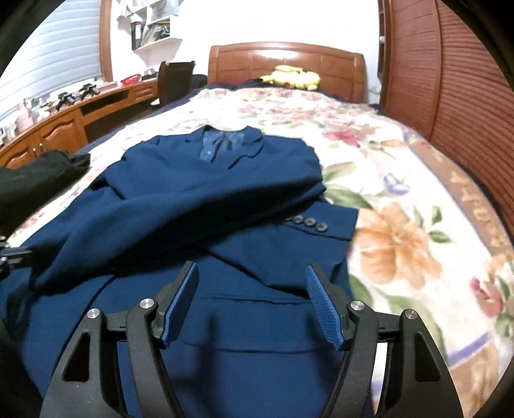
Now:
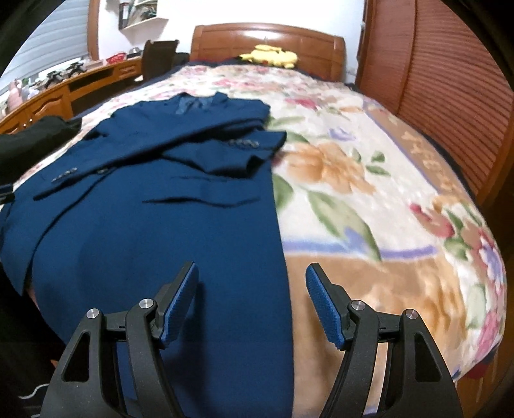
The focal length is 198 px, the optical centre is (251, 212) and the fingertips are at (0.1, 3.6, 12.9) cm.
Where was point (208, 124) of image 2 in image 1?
[247, 183]
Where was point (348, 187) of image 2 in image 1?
[421, 277]
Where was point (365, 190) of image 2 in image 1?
[434, 273]
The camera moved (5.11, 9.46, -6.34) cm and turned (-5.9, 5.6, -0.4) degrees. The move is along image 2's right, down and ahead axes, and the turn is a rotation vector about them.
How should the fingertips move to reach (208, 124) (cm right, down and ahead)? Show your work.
In image 1: (247, 183)
Lens distortion: too large to triangulate
Depth: about 29.1 cm
Right of the camera: about -7.0 cm
Down from the camera: about -14.2 cm
From the fingertips = (right, down, depth) - fingertips = (-7.0, -14.2, 29.1) - (0.1, 3.6, 12.9) = (-7.1, -17.8, 16.2) cm
Between the fingers? no
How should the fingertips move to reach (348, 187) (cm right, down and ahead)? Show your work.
In image 1: (421, 277)
Lens distortion: too large to triangulate
Depth: about 25.0 cm
Right of the camera: about 13.4 cm
Down from the camera: about -3.5 cm
From the fingertips = (right, down, depth) - fingertips = (13.4, -3.5, 25.0) - (0.1, 3.6, 12.9) = (13.3, -7.1, 12.1) cm
Between the fingers? no
